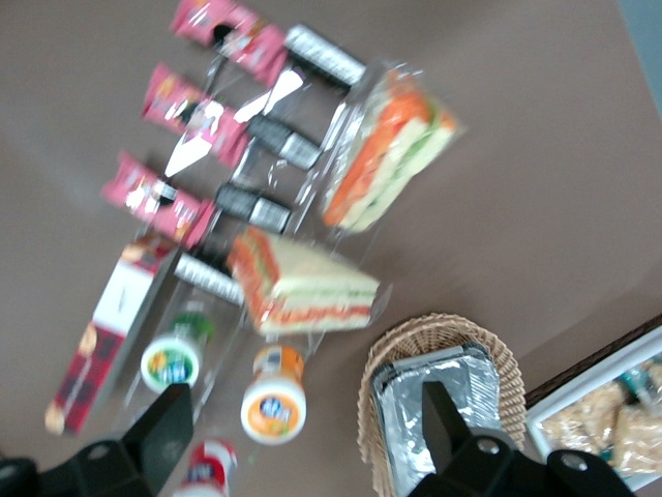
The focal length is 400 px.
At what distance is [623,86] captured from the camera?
0.53 metres

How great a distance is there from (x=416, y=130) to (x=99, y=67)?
16.51 inches

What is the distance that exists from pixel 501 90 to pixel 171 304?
0.51m

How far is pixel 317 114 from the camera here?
49.8 centimetres

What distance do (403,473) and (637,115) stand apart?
0.57 metres

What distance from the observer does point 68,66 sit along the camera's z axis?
473mm

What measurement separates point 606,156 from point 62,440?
87.5 cm

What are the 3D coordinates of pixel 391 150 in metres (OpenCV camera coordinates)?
(0.041, -0.071, 0.290)

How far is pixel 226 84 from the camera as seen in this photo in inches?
19.21

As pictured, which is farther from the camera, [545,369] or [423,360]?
[545,369]

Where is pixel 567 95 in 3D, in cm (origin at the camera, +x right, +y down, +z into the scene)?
(30.6, -20.3, 52.2)

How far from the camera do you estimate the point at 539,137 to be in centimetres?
53.1

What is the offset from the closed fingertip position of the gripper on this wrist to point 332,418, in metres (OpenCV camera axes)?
(0.005, 0.203, 0.445)

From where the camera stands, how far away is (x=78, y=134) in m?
0.49

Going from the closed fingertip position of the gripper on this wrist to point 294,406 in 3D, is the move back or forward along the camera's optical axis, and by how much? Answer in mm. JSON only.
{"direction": "forward", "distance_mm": 180}

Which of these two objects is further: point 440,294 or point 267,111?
point 440,294

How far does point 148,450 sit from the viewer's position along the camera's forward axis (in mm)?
108

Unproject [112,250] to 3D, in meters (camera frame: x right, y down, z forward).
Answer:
(-0.295, 0.001, 0.523)

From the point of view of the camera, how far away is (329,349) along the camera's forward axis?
22.65 inches

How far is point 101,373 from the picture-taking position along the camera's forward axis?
0.44 meters

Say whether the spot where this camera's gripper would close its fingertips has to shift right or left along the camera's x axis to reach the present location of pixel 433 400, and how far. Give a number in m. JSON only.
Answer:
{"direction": "right", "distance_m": 0.040}

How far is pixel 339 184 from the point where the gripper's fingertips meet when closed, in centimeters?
21.4

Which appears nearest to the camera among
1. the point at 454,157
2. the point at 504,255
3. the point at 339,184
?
the point at 339,184

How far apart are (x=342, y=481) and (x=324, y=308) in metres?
0.44

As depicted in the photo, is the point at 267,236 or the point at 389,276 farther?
the point at 389,276

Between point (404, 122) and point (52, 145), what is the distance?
1.502 feet

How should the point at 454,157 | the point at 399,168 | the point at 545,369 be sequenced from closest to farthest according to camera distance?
1. the point at 399,168
2. the point at 454,157
3. the point at 545,369
